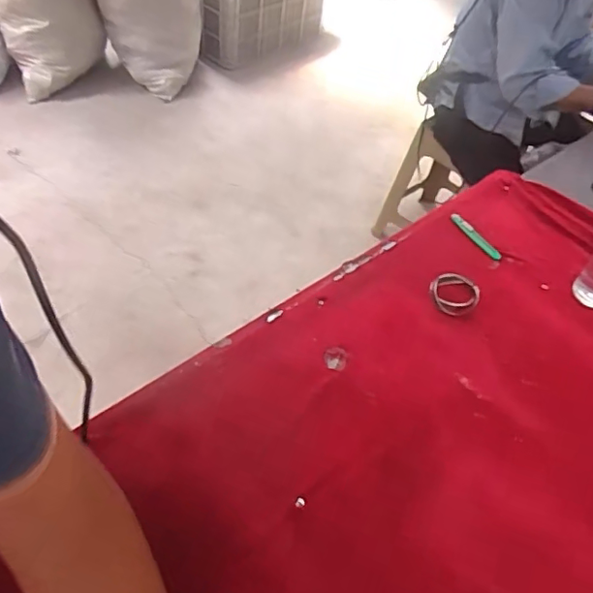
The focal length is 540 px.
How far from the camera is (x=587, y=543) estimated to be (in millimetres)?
612

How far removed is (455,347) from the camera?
0.79m

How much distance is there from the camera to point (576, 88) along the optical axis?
3.931ft

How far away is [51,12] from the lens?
196.8cm

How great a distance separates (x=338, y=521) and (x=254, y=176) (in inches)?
61.08

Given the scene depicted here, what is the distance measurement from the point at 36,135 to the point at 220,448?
6.153 ft

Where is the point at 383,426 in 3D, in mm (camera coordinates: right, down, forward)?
(113, 169, 708)

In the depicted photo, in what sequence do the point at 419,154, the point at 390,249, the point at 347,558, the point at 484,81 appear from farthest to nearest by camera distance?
the point at 419,154 → the point at 484,81 → the point at 390,249 → the point at 347,558

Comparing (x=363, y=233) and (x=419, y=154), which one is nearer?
(x=419, y=154)

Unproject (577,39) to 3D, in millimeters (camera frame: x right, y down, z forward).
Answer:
(694, -635, 1343)

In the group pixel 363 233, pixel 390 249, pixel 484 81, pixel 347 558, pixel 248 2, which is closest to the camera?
pixel 347 558

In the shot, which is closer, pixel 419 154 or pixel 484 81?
pixel 484 81

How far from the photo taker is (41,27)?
199.6 centimetres

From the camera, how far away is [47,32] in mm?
2000

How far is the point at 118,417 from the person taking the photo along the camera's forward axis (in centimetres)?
67.5

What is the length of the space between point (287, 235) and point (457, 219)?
92.3cm

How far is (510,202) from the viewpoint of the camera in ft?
3.24

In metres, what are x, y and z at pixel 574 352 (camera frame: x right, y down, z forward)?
(0.403, 0.081, 0.790)

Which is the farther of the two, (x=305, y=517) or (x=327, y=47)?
(x=327, y=47)

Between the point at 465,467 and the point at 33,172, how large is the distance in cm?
180.4

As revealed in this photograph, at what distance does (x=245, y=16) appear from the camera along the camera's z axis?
7.597 feet

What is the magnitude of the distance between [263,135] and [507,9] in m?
1.13

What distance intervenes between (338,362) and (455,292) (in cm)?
21.8
